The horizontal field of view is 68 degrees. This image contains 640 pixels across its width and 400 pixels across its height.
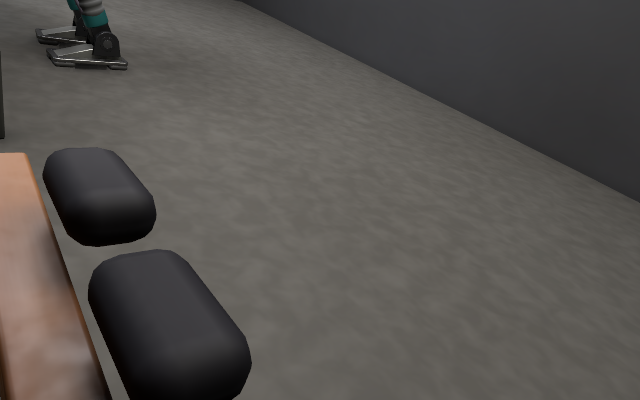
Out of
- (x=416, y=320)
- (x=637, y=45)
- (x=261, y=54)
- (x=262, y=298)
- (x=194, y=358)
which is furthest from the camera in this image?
(x=261, y=54)

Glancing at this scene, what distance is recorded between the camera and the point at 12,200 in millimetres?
324

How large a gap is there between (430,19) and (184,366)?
7.117 ft

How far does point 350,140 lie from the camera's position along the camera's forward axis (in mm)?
1326

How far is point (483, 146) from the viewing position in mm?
1626

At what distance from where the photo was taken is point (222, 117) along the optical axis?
1.228 metres

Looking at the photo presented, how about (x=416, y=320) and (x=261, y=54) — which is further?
(x=261, y=54)

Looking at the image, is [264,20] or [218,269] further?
[264,20]

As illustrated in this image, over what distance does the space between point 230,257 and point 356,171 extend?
19.86 inches

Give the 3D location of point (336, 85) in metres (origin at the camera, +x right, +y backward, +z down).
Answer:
(0.065, -1.862, -0.453)

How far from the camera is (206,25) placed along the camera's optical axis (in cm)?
226.2

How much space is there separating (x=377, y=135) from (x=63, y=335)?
1.258m

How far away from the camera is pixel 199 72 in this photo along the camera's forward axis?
1.536 metres

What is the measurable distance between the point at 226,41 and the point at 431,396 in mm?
1837

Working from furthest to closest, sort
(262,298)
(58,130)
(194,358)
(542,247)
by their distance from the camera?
(542,247)
(58,130)
(262,298)
(194,358)

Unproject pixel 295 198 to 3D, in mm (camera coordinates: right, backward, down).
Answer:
(-49, -935, -3)

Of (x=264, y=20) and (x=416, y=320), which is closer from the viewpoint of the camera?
(x=416, y=320)

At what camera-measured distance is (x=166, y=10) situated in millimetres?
2338

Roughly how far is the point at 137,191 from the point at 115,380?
307 millimetres

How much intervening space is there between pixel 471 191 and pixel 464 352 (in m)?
0.634

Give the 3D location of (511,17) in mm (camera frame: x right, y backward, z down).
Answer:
(730, -1794, -696)

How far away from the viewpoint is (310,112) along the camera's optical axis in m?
1.461

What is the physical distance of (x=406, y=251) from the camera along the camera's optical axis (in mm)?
864
